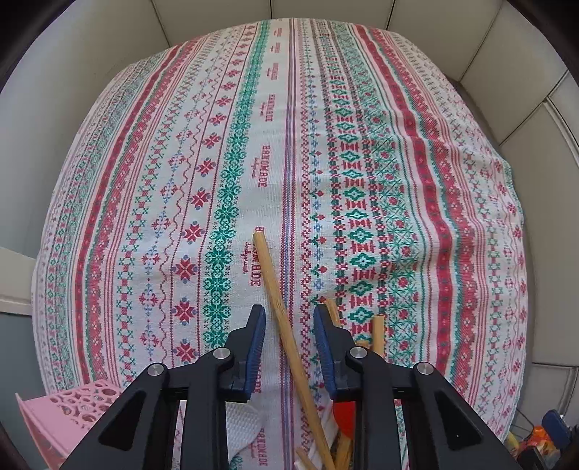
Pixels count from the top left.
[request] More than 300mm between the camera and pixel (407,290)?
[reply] no
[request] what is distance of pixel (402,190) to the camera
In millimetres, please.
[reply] about 155mm
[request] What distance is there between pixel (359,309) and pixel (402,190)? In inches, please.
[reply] about 3.9in
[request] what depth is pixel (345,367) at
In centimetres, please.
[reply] about 7.5cm
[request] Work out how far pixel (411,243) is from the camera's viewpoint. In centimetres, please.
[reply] about 13.8cm
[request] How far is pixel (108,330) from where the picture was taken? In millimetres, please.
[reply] about 129mm
